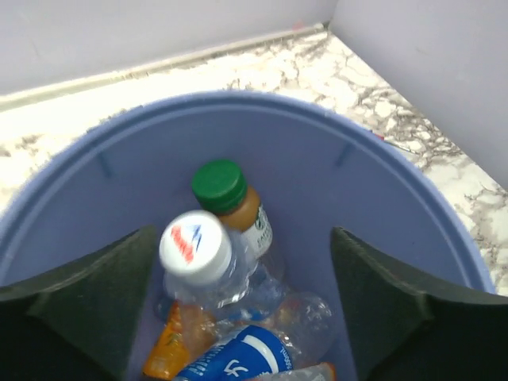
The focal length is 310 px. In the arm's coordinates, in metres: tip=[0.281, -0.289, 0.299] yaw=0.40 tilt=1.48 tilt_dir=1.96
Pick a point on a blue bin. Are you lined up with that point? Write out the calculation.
Blue bin: pixel (321, 174)
Spot straight below the gripper: (216, 338)
Offset right in the picture ≈ 0.064 m
Offset up in the picture ≈ 0.079 m
Picture right, in the arm's axes = (cos(yaw), sin(yaw)) = (cos(0.40), sin(0.40)) = (0.921, 0.389)
Picture up, in the arm's axes = (-sin(yaw), cos(yaw)) = (-0.389, 0.921)
Move = offset right × picture right + offset up × picture up = 0.064 × (0.921, 0.389) + 0.079 × (-0.389, 0.921) = (0.028, 0.098) m
New position = tip + move = (0.281, -0.289) + (0.028, 0.098) = (0.309, -0.191) m
Distance to move = √(0.028² + 0.098²) = 0.102 m
Lined up (within 0.02 m)? 0.102 ≥ 0.02, so no
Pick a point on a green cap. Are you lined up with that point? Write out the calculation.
Green cap: pixel (219, 184)
Spot straight below the gripper: (216, 338)
Offset right in the picture ≈ -0.013 m
Offset up in the picture ≈ 0.063 m
Picture right, in the arm's axes = (cos(yaw), sin(yaw)) = (cos(0.40), sin(0.40)) = (0.921, 0.389)
Picture up, in the arm's axes = (-sin(yaw), cos(yaw)) = (-0.389, 0.921)
Move = offset right × picture right + offset up × picture up = -0.013 × (0.921, 0.389) + 0.063 × (-0.389, 0.921) = (-0.036, 0.053) m
New position = tip + move = (0.281, -0.289) + (-0.036, 0.053) = (0.245, -0.236) m
Distance to move = √((-0.036)² + 0.053²) = 0.064 m
Lined up (within 0.02 m)? 0.064 ≥ 0.02, so no
